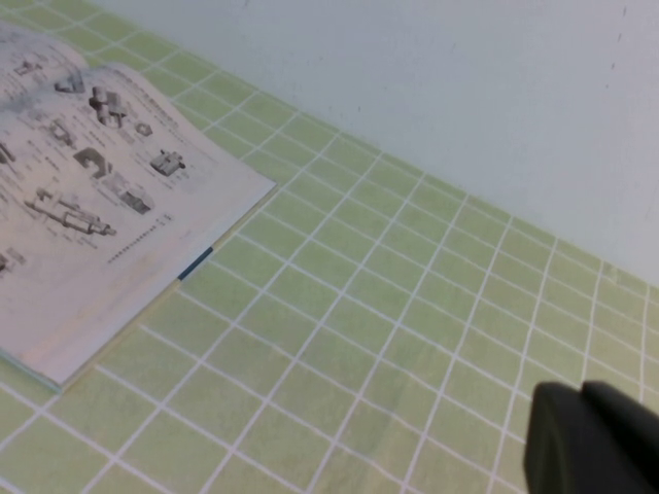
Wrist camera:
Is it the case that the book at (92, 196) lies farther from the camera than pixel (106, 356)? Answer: yes
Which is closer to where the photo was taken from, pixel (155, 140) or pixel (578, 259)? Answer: pixel (155, 140)
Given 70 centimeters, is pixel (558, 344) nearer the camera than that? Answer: yes
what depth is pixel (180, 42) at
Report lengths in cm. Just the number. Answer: 58.8
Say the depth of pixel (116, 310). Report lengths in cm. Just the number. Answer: 37.1
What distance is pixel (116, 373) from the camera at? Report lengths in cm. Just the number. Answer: 34.2
